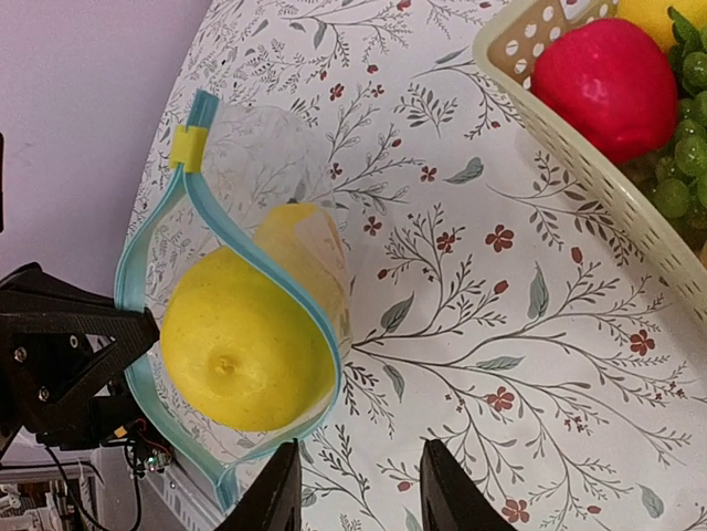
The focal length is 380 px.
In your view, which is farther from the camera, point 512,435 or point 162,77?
point 162,77

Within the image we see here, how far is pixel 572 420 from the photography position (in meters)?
0.174

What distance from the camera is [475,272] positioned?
222 mm

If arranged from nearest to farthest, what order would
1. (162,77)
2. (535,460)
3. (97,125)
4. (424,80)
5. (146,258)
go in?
(146,258)
(535,460)
(424,80)
(97,125)
(162,77)

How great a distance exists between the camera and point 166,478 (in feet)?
1.284

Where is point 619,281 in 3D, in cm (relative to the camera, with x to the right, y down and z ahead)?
(14.5, 1.0, 17.2)

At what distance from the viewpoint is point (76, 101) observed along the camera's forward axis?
1.499 feet

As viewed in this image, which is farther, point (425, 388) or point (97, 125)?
point (97, 125)

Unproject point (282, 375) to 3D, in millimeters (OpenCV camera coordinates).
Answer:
(-23, 36, 116)

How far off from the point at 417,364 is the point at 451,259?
71mm

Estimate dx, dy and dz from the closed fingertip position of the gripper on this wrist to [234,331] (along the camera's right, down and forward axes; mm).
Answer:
(-39, -31, 20)

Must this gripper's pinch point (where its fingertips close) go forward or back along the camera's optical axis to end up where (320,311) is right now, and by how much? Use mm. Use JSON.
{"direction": "forward", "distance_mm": 25}

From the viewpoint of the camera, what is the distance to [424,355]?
23.3 cm

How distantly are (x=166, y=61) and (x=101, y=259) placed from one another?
374 millimetres

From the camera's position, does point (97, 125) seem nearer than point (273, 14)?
No

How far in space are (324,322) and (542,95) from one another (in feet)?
0.466

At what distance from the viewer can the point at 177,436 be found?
0.145 metres

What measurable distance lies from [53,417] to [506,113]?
1.002 feet

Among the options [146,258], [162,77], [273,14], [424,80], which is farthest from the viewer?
[162,77]

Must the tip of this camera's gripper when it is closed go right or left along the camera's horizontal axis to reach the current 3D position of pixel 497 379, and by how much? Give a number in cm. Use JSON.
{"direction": "right", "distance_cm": 8.2}

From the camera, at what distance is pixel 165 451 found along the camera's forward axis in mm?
383

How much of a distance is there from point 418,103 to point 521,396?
214 millimetres

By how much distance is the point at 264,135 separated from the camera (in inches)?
14.18

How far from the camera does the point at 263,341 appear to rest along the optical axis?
114mm

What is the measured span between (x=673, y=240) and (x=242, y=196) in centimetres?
35.3

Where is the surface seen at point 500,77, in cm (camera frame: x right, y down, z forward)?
(6.3, -8.0, 14.2)

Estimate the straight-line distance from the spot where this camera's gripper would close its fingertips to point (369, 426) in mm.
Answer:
166
